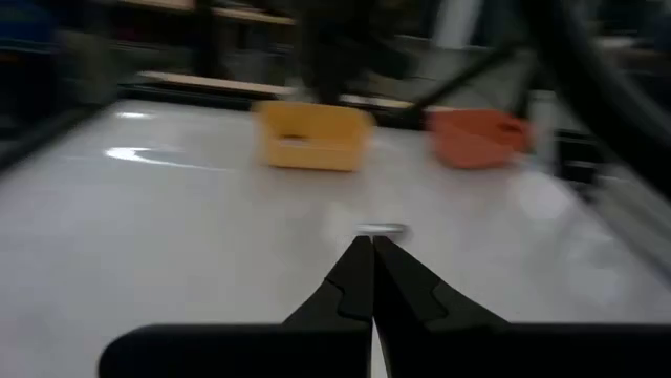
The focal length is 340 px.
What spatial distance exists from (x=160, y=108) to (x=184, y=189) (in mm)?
257

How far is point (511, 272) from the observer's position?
0.341 metres

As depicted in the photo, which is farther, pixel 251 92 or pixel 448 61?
pixel 448 61

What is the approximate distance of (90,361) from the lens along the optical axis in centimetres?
21.5

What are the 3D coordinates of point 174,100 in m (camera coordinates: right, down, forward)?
(-0.289, -0.162, 0.598)

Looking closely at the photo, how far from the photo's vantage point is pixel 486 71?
0.584m

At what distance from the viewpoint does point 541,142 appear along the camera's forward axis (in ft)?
1.938

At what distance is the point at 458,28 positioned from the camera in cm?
492.0

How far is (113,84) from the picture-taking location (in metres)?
0.595

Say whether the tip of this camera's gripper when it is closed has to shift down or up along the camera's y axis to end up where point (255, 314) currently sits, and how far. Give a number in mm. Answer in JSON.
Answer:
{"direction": "down", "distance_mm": 76}

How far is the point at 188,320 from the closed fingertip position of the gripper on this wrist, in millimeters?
199

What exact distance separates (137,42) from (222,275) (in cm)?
348.6

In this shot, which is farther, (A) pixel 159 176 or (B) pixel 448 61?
(B) pixel 448 61

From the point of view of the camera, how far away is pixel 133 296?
0.852 feet

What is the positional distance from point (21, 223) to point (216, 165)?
0.646ft

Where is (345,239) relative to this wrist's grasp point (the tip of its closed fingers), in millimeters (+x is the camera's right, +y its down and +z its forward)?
(-2, 30, 241)

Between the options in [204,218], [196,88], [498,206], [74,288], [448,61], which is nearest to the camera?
[74,288]

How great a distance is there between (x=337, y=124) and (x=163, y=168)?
24.4cm

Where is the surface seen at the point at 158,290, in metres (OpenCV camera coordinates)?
(-0.142, 0.078, 0.268)

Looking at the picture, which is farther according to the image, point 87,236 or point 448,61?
point 448,61

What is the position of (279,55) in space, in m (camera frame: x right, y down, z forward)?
(-0.546, -1.280, 3.167)

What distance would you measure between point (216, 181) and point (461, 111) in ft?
1.364

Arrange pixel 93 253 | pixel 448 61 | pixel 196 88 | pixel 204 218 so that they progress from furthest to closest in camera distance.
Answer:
pixel 448 61
pixel 196 88
pixel 204 218
pixel 93 253

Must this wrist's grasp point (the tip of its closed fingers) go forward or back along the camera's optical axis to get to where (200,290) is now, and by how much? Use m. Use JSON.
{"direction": "forward", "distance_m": 0.165}

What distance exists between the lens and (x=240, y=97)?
628 mm

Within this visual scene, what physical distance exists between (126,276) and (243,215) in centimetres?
12.1

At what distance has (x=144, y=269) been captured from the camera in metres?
0.283
